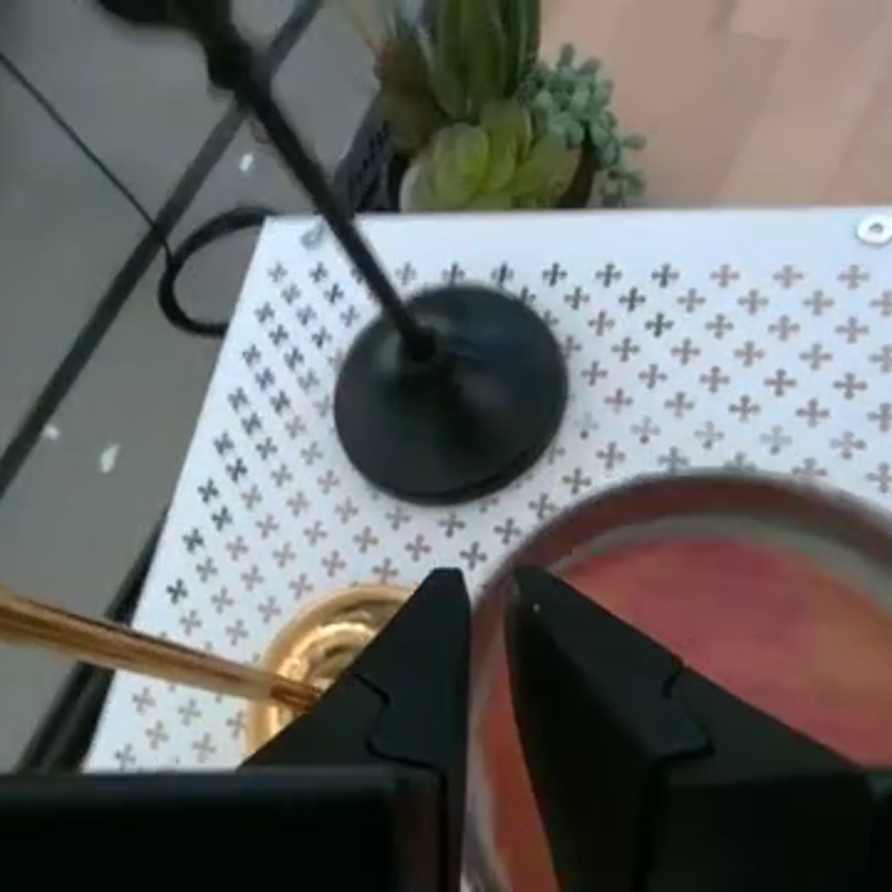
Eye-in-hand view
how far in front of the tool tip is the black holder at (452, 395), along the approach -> Around 113 mm to go.
